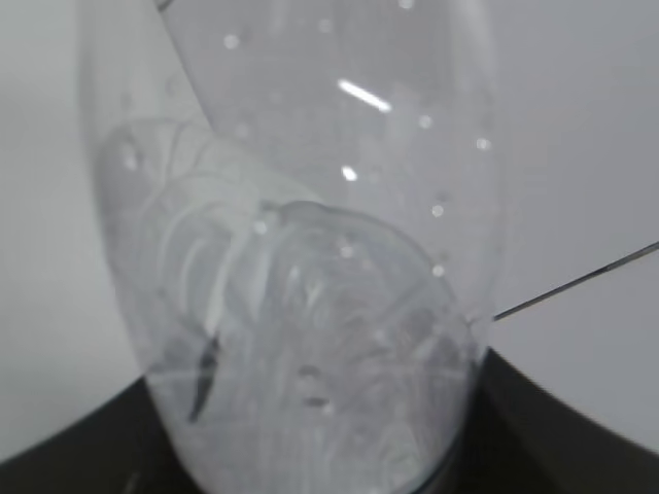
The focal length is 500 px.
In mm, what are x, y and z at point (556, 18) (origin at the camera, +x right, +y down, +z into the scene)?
(164, -154, 372)

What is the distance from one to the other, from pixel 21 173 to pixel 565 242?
35.6 cm

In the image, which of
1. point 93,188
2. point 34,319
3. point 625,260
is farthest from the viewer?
point 625,260

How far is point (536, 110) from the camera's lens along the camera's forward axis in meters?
0.381

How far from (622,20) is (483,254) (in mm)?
190

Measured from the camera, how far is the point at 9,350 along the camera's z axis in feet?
0.704

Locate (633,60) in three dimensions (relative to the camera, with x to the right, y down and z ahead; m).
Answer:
(0.210, -0.117, 0.355)

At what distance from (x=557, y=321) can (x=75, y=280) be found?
1.072 feet

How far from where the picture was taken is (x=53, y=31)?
13.97 inches

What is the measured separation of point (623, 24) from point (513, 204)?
144 millimetres

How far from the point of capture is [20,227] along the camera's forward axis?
249mm

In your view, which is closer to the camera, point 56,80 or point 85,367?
point 85,367

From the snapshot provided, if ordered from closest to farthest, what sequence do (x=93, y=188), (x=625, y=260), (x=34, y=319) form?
(x=34, y=319), (x=93, y=188), (x=625, y=260)

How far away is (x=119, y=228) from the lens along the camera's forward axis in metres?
0.314

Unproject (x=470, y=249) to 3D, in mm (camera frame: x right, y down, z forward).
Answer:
(105, 16, 383)

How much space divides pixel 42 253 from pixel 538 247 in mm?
327

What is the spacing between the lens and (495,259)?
15.32 inches

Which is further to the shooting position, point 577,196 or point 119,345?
point 577,196

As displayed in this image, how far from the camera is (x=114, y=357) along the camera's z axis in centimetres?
26.2

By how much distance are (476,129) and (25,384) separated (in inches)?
12.78

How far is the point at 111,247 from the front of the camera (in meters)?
0.310

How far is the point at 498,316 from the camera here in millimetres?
395

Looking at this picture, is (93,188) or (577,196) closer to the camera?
(93,188)
